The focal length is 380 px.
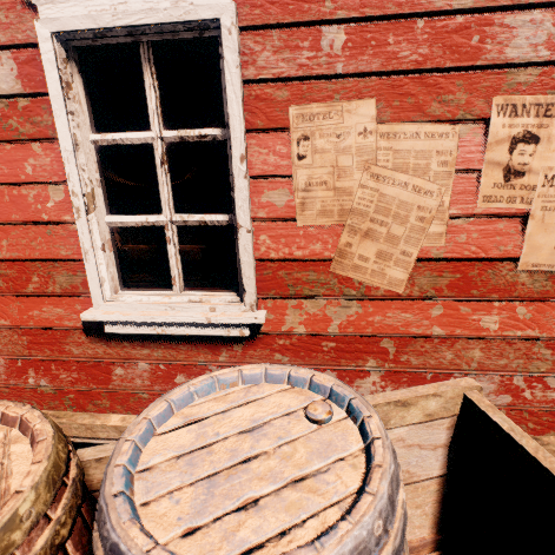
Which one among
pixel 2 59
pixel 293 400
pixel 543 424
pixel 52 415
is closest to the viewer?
pixel 293 400

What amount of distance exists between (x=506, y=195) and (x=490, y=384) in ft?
3.37

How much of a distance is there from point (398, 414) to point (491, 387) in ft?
2.79

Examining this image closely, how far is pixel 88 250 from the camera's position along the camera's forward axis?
2.08m

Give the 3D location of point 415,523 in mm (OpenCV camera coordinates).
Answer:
(586, 1037, 1606)

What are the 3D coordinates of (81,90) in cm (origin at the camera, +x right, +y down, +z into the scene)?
(-98, -94, 190)

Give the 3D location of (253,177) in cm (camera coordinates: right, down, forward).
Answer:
(-11, -50, 186)

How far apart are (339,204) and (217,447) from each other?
1.28m

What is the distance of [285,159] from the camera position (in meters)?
1.80

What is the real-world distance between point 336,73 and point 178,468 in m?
1.62

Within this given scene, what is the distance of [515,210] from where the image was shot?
1707mm

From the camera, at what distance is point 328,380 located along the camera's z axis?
1033mm

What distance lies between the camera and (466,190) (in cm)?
172

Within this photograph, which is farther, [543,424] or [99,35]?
[543,424]

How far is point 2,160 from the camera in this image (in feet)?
6.68

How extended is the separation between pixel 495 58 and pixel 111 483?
1.97 meters

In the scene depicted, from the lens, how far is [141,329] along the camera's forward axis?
2.18m

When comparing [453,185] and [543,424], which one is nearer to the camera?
[453,185]

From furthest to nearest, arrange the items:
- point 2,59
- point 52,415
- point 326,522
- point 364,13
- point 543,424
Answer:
point 52,415 > point 543,424 > point 2,59 > point 364,13 > point 326,522

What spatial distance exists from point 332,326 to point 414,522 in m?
0.93

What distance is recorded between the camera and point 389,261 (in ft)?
6.14

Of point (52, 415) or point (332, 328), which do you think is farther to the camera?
point (52, 415)

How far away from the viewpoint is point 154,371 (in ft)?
7.68
